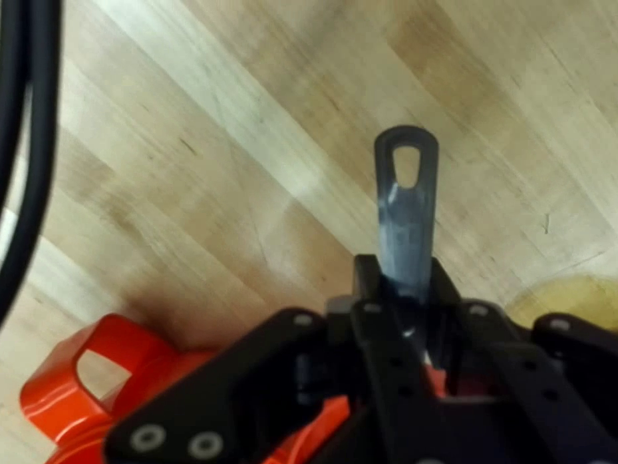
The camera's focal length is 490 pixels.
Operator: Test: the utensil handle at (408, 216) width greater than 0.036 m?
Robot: no
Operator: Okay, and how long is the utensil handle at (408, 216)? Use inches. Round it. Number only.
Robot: 2
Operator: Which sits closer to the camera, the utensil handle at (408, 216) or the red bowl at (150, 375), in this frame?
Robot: utensil handle
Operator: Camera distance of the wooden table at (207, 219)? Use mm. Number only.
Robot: 244
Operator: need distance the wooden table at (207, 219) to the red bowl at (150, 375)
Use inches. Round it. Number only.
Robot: 3
